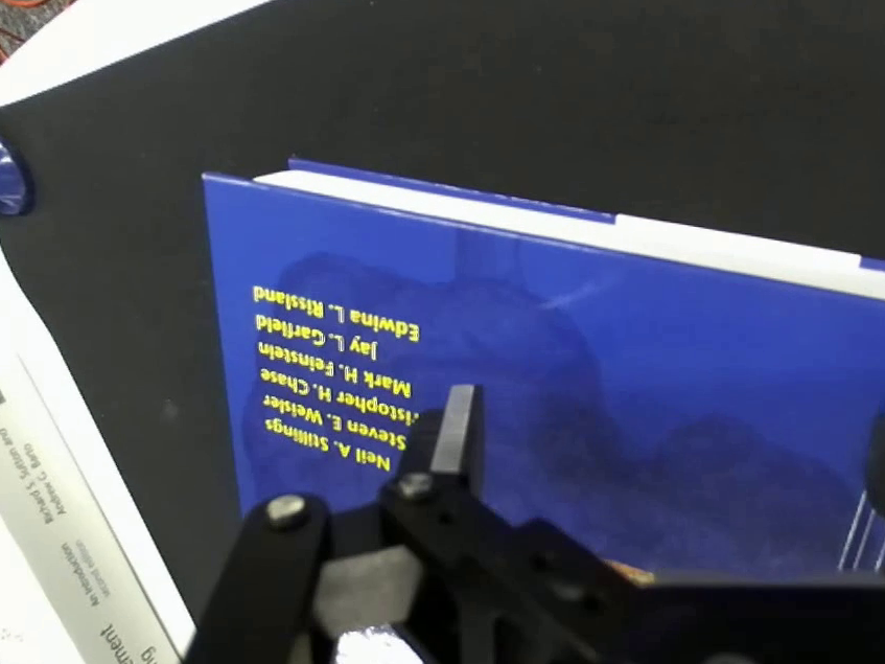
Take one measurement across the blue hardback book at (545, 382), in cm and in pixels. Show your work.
Actual span ≈ 17.2 cm
Endpoints: (220, 327), (868, 437)
Span in pixels = √((868 - 220)² + (437 - 327)²) = 657 px
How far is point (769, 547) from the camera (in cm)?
16.7
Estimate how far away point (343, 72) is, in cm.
20.4
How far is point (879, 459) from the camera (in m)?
0.15
